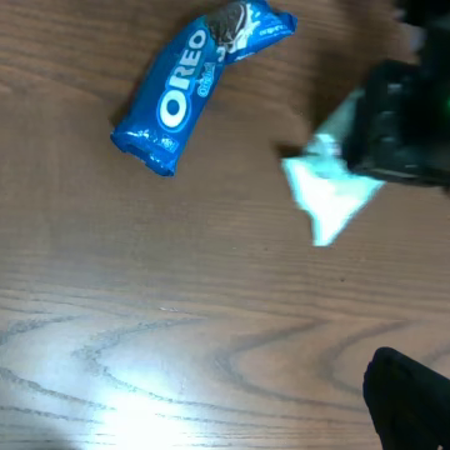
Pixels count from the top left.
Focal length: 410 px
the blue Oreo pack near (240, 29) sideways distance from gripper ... 55 mm to the right
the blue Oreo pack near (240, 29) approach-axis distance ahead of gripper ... 282 mm
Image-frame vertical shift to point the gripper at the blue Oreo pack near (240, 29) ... Up
